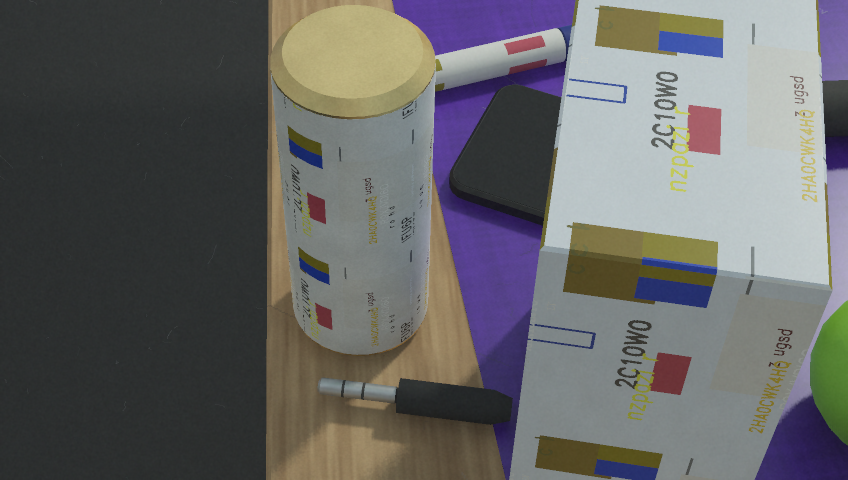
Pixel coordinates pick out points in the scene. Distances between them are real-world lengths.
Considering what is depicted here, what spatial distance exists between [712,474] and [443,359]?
0.20 meters

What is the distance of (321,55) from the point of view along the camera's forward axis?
411 millimetres

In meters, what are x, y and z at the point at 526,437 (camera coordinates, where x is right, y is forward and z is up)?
(0.025, 0.312, -0.048)

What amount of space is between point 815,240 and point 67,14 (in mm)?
1972

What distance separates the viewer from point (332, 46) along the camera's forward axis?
0.41m

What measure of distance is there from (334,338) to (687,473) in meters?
0.20

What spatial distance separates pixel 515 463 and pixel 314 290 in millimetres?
167

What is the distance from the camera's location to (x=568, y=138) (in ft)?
0.92

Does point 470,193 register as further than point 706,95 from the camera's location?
Yes

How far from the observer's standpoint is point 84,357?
1.65 meters

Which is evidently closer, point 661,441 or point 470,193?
point 661,441

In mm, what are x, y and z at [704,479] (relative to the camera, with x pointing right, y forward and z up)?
(68, 312, -58)

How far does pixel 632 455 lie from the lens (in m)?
0.31

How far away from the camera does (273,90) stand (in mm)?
415

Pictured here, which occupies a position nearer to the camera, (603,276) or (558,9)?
(603,276)

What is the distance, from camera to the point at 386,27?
1.378ft

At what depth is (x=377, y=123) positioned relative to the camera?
1.320ft
